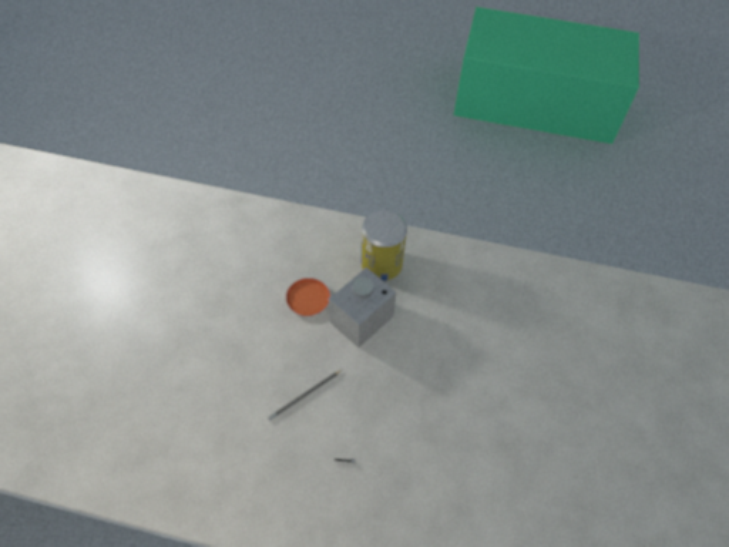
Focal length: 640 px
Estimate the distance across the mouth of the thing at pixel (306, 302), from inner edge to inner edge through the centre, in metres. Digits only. 0.07
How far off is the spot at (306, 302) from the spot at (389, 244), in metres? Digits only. 0.18
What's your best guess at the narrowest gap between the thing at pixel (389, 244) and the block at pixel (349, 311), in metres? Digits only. 0.03
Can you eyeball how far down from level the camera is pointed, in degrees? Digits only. 56
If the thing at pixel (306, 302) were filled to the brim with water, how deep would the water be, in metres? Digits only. 0.01
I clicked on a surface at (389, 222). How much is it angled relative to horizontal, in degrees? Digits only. 0
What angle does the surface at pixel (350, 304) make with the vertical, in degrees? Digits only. 88
